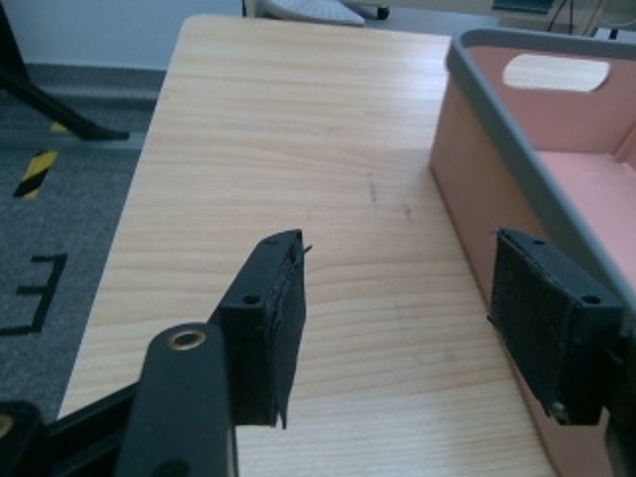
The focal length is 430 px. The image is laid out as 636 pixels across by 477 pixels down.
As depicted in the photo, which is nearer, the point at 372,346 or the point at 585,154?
the point at 372,346

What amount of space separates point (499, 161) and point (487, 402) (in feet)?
0.365

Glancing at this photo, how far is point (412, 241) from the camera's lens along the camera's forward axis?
0.257 m

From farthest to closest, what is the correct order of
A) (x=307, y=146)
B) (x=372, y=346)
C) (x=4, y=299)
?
(x=4, y=299) > (x=307, y=146) > (x=372, y=346)

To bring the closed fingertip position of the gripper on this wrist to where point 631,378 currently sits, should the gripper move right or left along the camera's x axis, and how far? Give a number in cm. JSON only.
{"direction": "right", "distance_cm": 2.8}

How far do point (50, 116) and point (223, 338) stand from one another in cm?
130.5

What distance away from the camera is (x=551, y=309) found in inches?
2.87

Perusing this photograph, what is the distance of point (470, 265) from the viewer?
245 mm

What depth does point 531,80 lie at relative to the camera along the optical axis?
43.3cm

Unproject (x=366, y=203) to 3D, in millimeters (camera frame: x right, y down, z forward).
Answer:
(32, -22, 277)

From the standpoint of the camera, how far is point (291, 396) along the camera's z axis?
187 millimetres

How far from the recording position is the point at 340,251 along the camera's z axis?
247 millimetres

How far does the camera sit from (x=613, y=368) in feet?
0.212

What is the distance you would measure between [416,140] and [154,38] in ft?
4.047

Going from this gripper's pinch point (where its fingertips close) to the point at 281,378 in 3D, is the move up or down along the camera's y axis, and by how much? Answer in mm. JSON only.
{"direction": "down", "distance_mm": 17}

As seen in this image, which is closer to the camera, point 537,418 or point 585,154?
point 537,418

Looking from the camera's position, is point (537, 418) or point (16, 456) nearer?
point (16, 456)

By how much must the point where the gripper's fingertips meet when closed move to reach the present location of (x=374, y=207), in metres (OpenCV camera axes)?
(0.018, -0.027, 0.162)

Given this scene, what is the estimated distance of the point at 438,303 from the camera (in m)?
0.226

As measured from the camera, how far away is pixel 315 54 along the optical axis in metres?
0.423

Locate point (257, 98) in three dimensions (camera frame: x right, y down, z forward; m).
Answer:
(-0.048, -0.114, 0.356)

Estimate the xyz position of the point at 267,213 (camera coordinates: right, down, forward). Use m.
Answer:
(-0.030, -0.015, 0.264)

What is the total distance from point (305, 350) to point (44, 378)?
0.771 m

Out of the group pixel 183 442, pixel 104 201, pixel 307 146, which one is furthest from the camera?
pixel 104 201

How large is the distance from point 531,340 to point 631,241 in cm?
25.3

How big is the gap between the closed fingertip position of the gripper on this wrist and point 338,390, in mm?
99

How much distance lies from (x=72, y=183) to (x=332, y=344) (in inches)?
44.08
